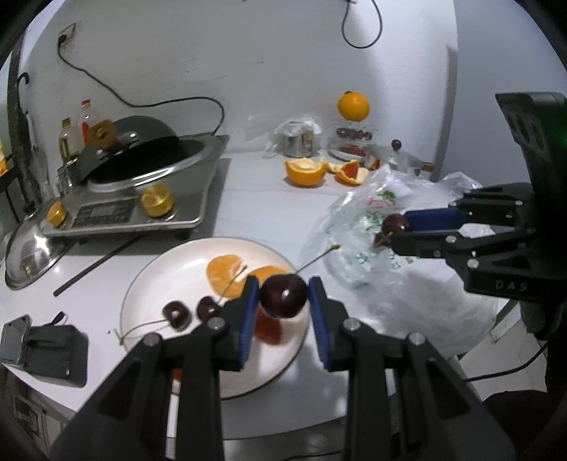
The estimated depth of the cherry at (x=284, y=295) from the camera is 4.4 inches.
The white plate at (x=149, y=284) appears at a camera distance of 7.9 inches.
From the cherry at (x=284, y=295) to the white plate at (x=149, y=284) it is 6.9 inches.
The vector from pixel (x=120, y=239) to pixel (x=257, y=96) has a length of 21.4 inches.
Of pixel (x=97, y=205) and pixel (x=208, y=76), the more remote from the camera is pixel (x=208, y=76).
